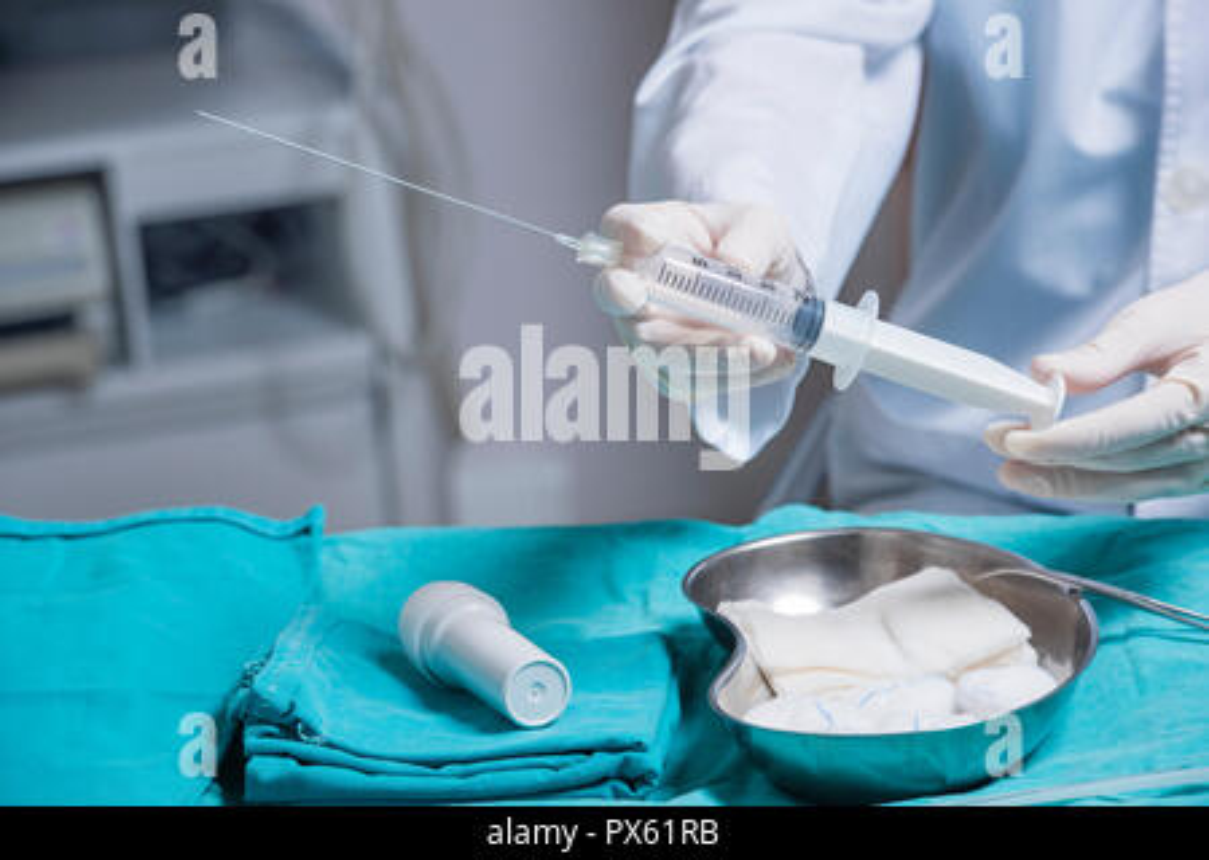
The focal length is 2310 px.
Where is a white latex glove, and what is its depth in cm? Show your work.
Pixel: (713, 240)
Opposite edges: (613, 208), (791, 369)
Apparent size = sqrt((791 - 613)^2 + (369 - 208)^2) = 240 px
Real size ≈ 10.3 cm
Distance = focal length * real size / apparent size = 2310 * 10.3 / 240 = 99.1 cm
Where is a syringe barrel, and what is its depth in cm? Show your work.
Pixel: (732, 296)
Opposite edges: (638, 264), (820, 329)
Apparent size = sqrt((820 - 638)^2 + (329 - 264)^2) = 193 px
Real size ≈ 7.9 cm
Distance = focal length * real size / apparent size = 2310 * 7.9 / 193 = 94.6 cm
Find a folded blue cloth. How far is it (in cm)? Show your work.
Pixel: (447, 732)
Opposite edges: (243, 716), (667, 726)
Apparent size = sqrt((667 - 243)^2 + (726 - 716)^2) = 424 px
Real size ≈ 16.0 cm
Distance = focal length * real size / apparent size = 2310 * 16.0 / 424 = 87.2 cm
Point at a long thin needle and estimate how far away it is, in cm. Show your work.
Pixel: (385, 176)
Opposite edges: (194, 111), (568, 237)
Apparent size = sqrt((568 - 194)^2 + (237 - 111)^2) = 395 px
Real size ≈ 15.1 cm
Distance = focal length * real size / apparent size = 2310 * 15.1 / 395 = 88.3 cm
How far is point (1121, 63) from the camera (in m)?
1.158
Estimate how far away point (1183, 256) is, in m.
1.113
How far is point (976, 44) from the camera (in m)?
1.204
